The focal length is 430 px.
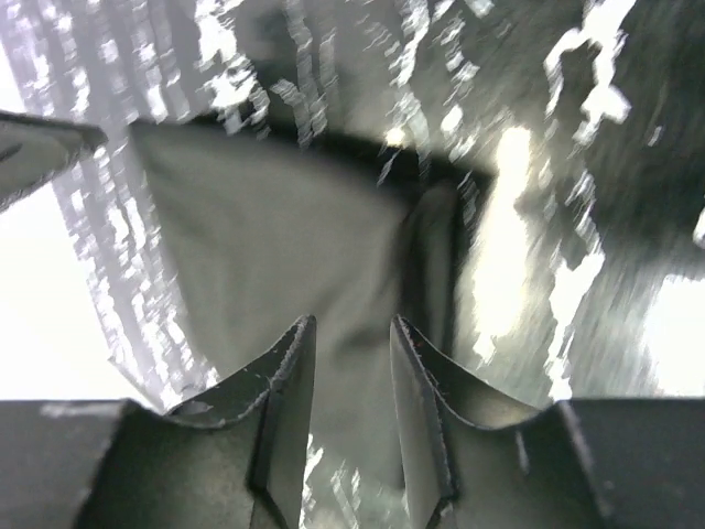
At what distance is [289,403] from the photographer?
9.0cm

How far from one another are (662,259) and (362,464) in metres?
0.26

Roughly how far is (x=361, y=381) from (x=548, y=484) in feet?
0.85

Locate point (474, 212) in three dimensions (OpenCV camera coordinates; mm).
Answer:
(52, -25, 190)

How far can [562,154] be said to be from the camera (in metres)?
0.16

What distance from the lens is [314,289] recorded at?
28.7cm

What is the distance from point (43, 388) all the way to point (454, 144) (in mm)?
848

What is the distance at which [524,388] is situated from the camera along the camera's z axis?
204mm

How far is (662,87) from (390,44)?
0.11 meters

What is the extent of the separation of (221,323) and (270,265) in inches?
3.89

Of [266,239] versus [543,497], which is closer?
[543,497]

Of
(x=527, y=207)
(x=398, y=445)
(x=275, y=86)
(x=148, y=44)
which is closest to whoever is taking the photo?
(x=527, y=207)

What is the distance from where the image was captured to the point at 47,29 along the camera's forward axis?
43.3cm

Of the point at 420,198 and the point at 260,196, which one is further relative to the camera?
the point at 260,196

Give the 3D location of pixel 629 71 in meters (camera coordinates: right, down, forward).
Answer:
(0.087, -0.063, 0.136)

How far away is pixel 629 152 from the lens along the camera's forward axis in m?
0.14

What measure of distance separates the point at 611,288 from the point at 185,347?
44.8cm

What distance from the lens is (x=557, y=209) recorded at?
0.17 metres

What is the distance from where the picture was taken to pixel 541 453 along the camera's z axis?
0.04 metres

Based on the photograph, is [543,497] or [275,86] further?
[275,86]

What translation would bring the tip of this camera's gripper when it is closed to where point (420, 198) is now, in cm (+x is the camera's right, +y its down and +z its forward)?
(3.2, -5.3, 5.7)

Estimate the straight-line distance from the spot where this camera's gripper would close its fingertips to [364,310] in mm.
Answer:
113

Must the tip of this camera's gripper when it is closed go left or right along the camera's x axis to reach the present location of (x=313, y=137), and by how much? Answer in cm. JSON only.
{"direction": "left", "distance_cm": 2.2}

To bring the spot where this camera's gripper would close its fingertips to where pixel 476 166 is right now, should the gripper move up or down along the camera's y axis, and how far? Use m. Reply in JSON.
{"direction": "up", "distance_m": 0.063}

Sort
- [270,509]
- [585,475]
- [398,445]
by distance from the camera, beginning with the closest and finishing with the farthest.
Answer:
[585,475] < [270,509] < [398,445]

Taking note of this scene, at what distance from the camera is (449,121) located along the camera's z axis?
18.2 cm

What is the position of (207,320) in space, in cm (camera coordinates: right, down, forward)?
(-13.4, 4.6, 38.6)
